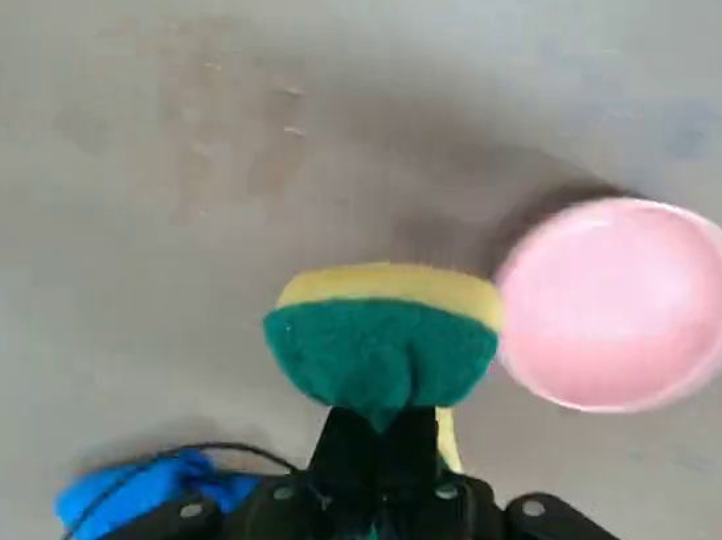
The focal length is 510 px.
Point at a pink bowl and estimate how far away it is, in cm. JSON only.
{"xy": [623, 300], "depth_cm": 32.6}
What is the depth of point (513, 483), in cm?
41.9
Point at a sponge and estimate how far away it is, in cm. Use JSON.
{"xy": [381, 343], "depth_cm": 13.6}
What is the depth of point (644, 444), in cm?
39.2
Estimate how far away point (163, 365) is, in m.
0.395
